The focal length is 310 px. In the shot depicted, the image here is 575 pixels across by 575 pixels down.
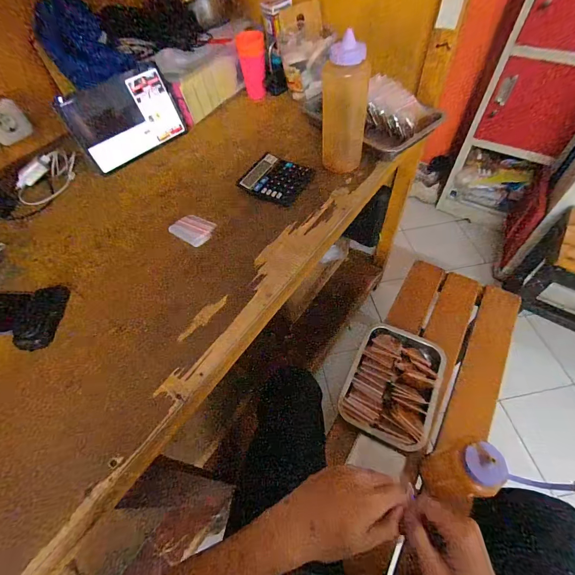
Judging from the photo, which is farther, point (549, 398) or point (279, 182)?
point (549, 398)

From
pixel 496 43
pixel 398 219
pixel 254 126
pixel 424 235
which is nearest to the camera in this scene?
pixel 254 126

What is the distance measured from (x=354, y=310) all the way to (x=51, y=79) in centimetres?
116.2

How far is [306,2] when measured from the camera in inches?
29.98

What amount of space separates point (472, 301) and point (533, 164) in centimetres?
88.4

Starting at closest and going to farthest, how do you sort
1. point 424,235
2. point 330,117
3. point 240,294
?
point 240,294 < point 330,117 < point 424,235

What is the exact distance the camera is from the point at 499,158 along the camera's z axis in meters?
1.392

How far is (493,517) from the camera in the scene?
0.558 meters

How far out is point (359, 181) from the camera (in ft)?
2.104

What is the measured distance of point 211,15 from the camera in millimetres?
818

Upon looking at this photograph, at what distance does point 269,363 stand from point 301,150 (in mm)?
685

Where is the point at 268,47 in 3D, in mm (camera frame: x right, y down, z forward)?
(-50, -635, 818)

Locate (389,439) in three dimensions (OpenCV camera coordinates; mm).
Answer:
(207, 309, 627)

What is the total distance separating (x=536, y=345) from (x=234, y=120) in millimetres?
1374

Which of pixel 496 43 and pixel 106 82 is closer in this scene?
pixel 106 82

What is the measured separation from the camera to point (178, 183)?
0.701 metres

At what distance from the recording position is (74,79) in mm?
706

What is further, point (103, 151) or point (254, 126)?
point (254, 126)

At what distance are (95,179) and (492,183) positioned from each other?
161.9cm

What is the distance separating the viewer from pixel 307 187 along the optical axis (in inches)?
25.02

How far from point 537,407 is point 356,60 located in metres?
1.390

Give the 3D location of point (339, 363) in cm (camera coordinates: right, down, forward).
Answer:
(20.5, 29.8, 121.5)

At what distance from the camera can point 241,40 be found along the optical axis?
2.664 feet
